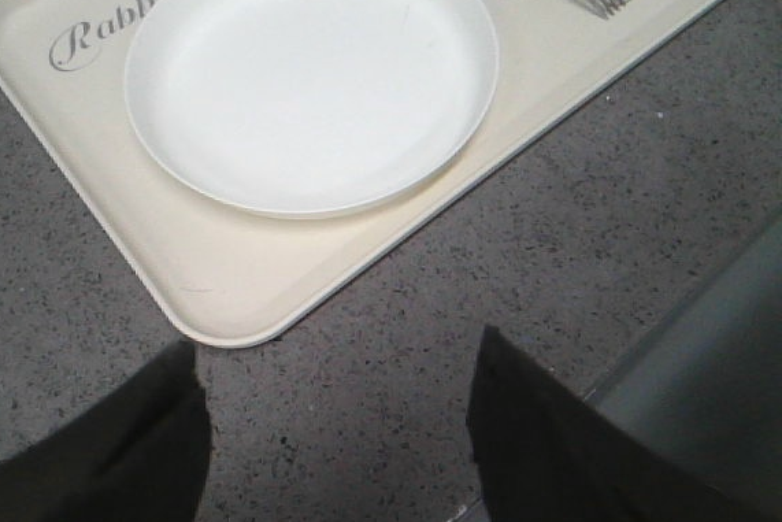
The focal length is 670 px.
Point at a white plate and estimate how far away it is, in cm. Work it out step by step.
Pixel: (308, 74)
Edges: (125, 77), (496, 77)
Span in the image = 496 - 125 = 371 px
Actual span: about 18.1 cm
Distance from the camera = focal length * actual span / span in the image = 670 * 18.1 / 371 = 32.7 cm
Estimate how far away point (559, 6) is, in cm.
36.3
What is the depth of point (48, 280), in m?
0.302
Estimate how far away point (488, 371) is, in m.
0.111
